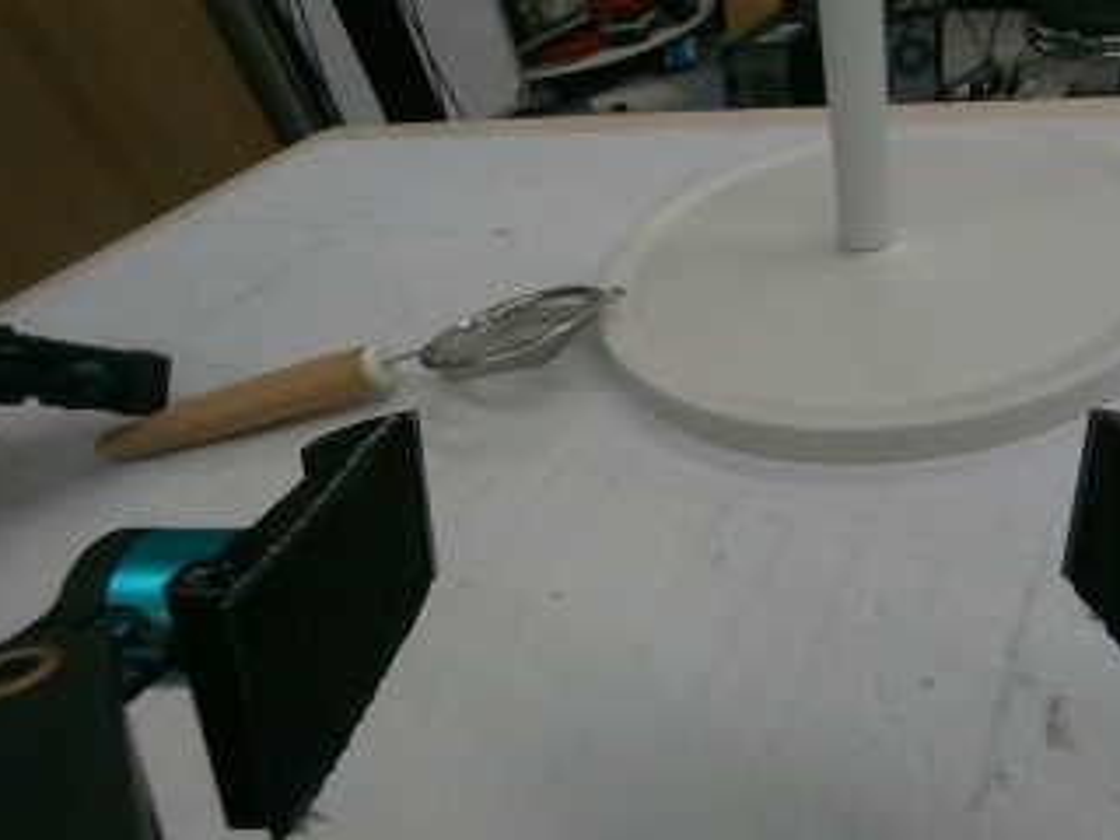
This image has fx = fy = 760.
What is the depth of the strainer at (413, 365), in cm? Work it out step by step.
True size ≈ 20.6 cm
Edges: (105, 457), (602, 310)
Apparent size = √((602 − 105)² + (457 − 310)²) = 518 px
Distance = focal length × true size ÷ apparent size = 760 × 20.6 ÷ 518 = 30.2 cm
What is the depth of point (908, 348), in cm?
22.6
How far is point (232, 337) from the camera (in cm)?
37.2
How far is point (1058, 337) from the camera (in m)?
0.21
